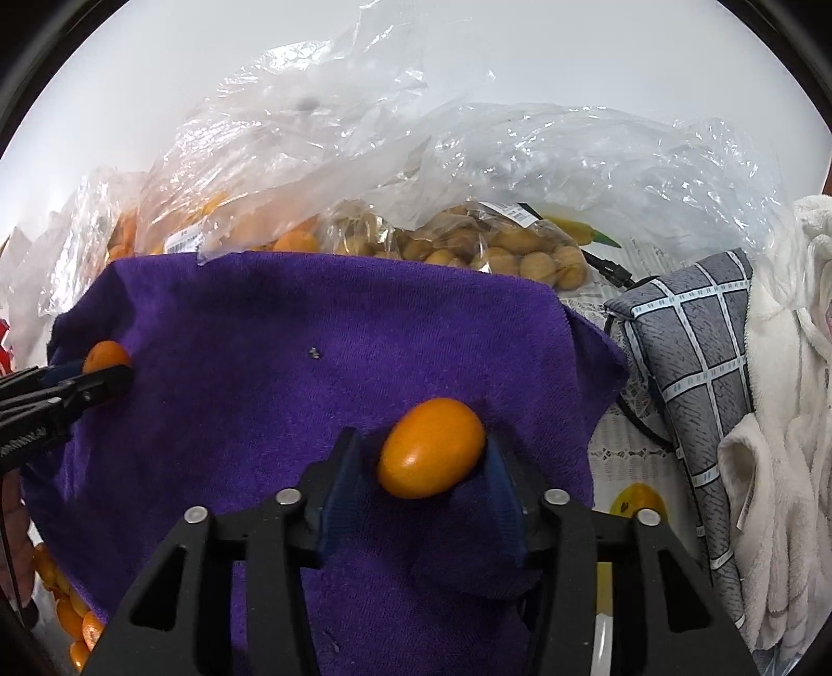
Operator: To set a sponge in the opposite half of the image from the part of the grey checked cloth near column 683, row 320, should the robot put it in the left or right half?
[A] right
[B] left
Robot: B
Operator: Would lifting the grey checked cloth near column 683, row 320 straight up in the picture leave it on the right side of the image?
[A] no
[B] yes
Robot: B
